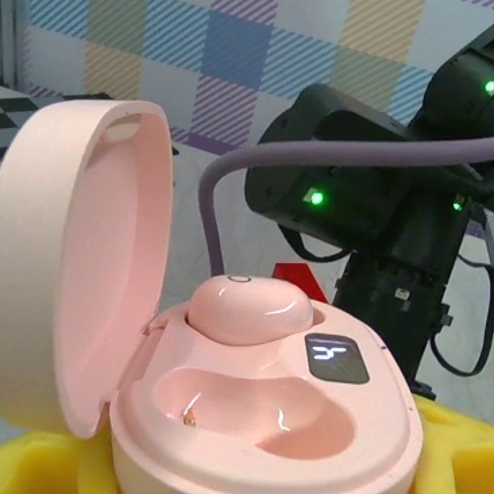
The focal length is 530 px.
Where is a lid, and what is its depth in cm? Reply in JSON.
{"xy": [88, 270], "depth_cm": 8.4}
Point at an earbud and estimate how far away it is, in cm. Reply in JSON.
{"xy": [238, 311], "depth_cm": 8.5}
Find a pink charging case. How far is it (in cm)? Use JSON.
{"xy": [253, 443], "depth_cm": 6.6}
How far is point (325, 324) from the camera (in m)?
0.09
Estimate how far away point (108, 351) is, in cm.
8.7
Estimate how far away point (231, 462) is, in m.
0.06
